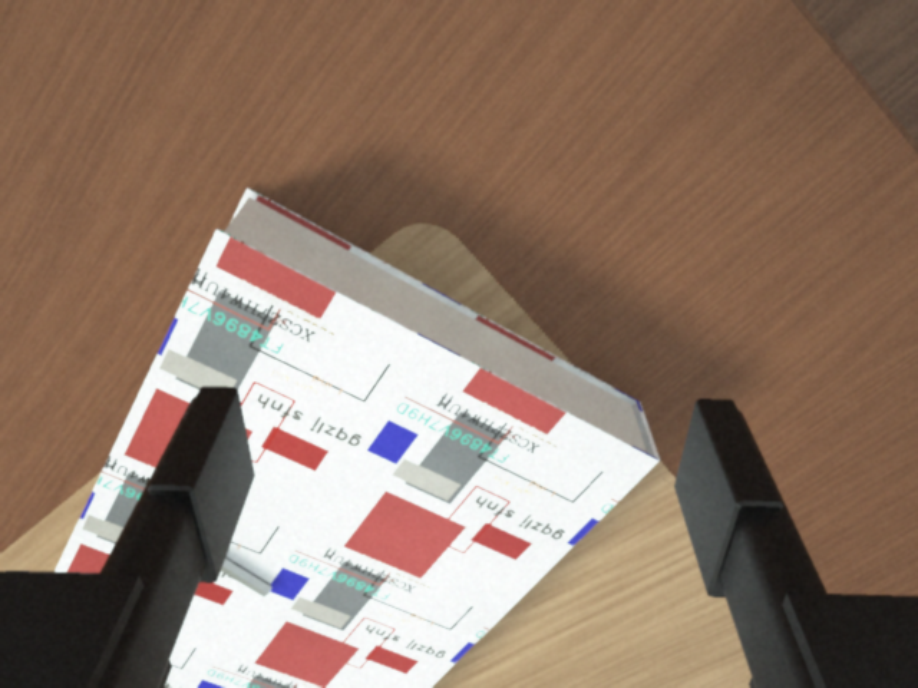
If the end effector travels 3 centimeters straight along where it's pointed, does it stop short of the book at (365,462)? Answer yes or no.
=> Yes.
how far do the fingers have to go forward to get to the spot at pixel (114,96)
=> About 10.0 centimeters, forward only.
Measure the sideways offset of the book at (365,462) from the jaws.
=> About 3.2 centimeters left, I think.
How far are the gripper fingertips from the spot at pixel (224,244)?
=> It measures 9.2 centimeters.
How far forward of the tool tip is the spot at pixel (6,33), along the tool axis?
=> 10.0 centimeters ahead.
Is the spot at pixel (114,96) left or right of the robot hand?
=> From what I can see, left.
